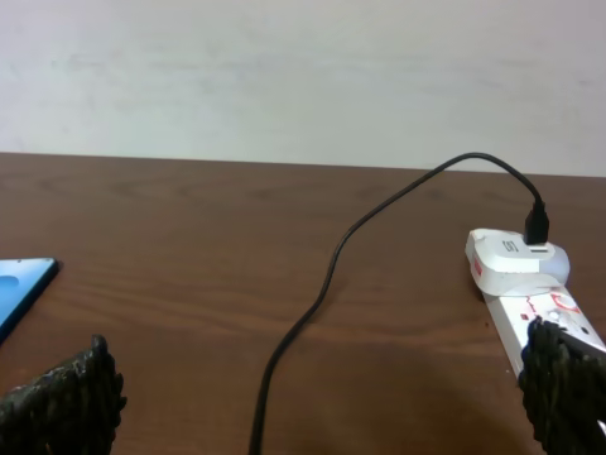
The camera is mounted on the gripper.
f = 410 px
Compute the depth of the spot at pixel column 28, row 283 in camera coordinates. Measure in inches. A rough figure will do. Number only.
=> 15
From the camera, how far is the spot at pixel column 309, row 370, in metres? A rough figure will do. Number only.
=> 0.30
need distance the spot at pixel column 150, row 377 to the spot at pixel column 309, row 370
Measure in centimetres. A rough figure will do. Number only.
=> 11
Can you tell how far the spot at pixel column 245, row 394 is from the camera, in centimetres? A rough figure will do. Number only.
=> 28
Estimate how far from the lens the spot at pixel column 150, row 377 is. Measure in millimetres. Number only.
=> 294
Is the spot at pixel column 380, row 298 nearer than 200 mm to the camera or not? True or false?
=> false
